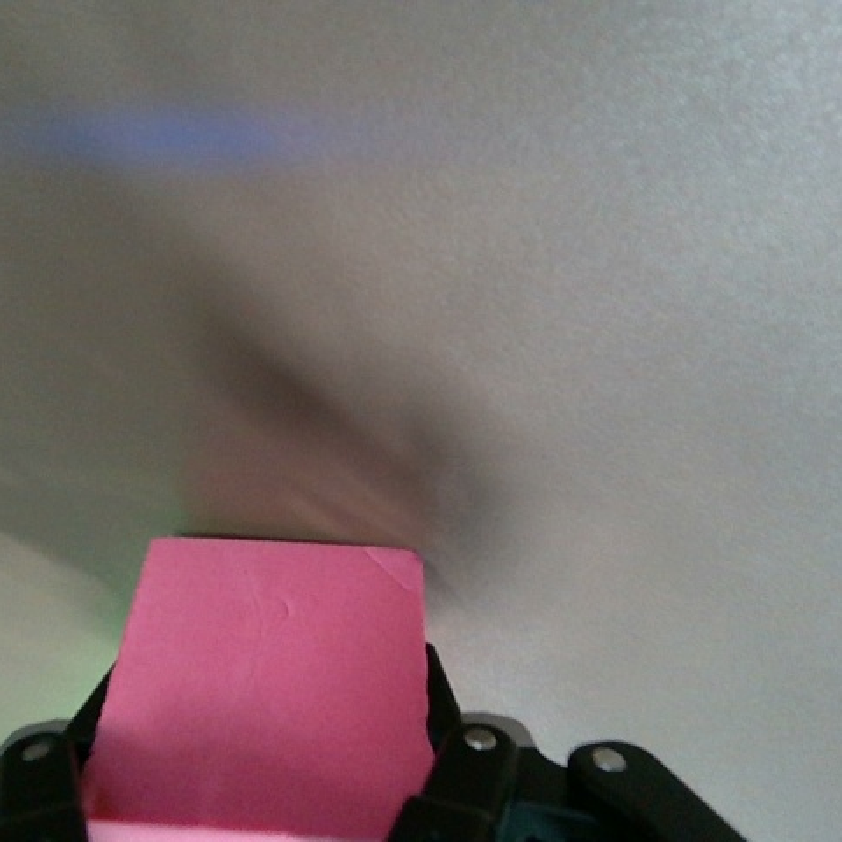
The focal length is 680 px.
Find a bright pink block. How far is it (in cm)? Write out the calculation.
Pixel: (267, 706)
Opposite edges: (112, 676), (425, 697)
Apparent size = √((425 − 112)² + (697 − 676)²) = 314 px
True size ≈ 5.8 cm
Distance = focal length × true size / apparent size = 680 × 5.8 / 314 = 12.6 cm
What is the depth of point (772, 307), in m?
0.100
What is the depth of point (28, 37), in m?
0.095
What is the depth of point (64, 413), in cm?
13.8
